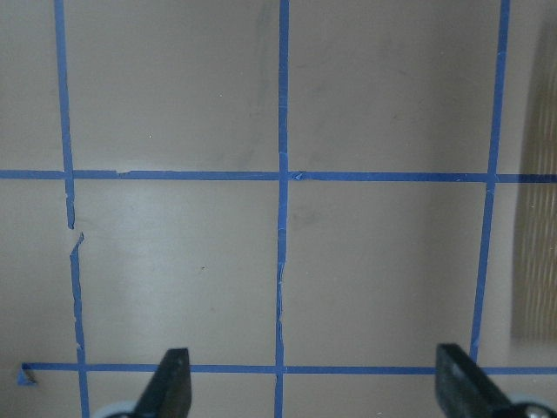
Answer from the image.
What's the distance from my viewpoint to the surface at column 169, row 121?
454 mm

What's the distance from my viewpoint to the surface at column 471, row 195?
467 mm

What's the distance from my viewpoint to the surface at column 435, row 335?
497 mm

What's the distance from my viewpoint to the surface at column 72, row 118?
454 mm

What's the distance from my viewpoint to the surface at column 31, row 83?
447 mm

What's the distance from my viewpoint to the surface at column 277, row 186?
466 mm

